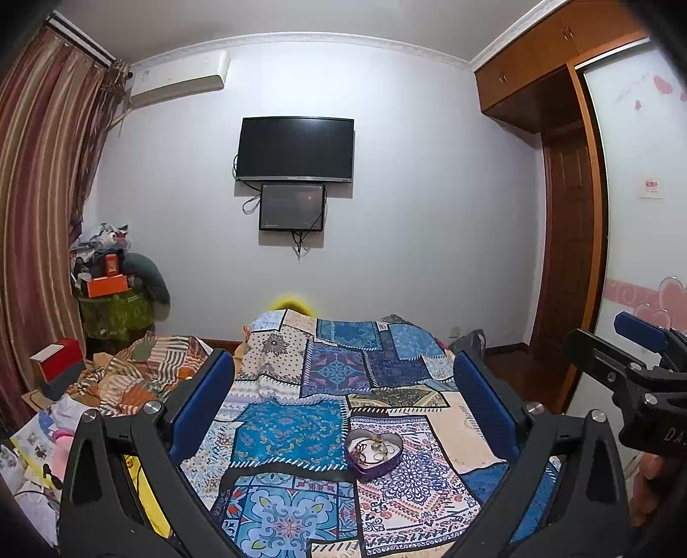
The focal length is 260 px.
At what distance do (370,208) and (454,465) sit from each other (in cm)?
154.0

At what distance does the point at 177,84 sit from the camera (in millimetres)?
1240

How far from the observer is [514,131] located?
170.0cm

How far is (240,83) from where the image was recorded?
55.61 inches

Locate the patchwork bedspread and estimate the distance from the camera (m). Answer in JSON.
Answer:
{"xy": [296, 434], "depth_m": 0.428}

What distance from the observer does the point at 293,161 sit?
150.4 centimetres

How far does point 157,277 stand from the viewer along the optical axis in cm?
143.2

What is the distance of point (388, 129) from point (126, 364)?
2.00 metres

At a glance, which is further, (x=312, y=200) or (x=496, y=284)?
(x=496, y=284)

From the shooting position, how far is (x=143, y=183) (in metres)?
1.44

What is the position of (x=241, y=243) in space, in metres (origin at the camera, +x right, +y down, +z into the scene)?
(-0.670, -0.217, 1.612)

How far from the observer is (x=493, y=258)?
6.037ft

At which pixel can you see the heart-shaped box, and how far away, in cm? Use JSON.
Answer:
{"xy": [372, 452], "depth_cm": 37.2}

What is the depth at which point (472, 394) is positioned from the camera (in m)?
0.09

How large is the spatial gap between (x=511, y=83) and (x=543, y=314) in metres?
1.86

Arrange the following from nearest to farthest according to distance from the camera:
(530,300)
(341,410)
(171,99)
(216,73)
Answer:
(341,410), (216,73), (171,99), (530,300)

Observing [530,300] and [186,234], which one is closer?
[186,234]

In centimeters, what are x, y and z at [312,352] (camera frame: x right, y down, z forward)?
(-10.6, 25.5, 85.6)

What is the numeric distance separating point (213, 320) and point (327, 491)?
1.63 m
